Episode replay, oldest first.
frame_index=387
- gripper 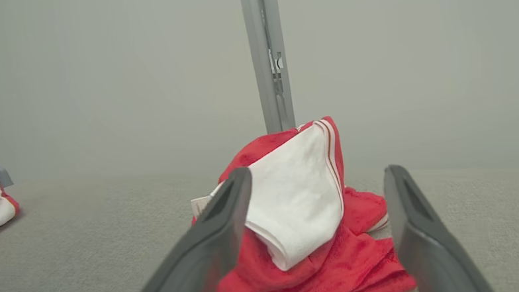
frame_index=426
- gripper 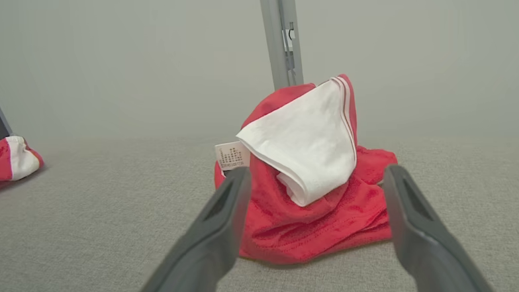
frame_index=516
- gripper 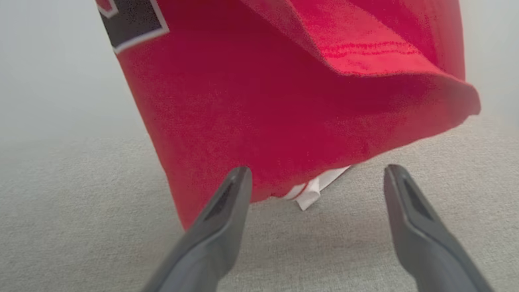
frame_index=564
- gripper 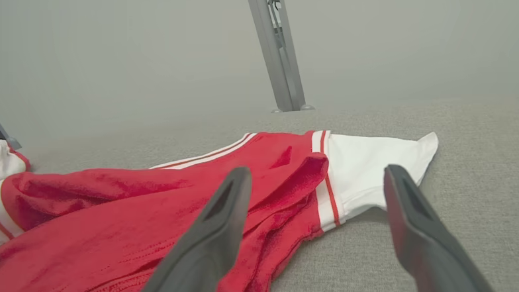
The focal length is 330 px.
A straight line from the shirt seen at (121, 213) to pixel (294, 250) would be 13.7 cm long.
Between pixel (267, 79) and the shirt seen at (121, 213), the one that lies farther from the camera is pixel (267, 79).
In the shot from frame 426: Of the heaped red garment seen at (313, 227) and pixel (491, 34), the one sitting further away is pixel (491, 34).
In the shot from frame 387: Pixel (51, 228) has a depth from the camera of 43.8 cm.
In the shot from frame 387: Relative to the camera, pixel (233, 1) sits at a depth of 70.0 cm.
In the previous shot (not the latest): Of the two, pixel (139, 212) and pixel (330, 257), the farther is pixel (139, 212).
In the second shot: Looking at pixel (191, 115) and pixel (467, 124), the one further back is pixel (191, 115).
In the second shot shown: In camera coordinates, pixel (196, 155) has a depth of 47.3 cm.
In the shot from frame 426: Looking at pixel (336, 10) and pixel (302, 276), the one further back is pixel (336, 10).
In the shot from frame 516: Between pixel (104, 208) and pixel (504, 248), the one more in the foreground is pixel (504, 248).
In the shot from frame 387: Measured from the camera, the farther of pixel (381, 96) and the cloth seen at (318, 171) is pixel (381, 96).
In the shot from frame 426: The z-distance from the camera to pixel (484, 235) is 23.5 cm.
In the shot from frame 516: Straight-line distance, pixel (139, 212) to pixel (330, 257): 17.1 cm.
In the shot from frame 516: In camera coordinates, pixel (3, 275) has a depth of 26.6 cm.
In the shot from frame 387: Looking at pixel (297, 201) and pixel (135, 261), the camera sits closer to pixel (297, 201).
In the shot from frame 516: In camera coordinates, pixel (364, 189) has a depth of 27.4 cm.
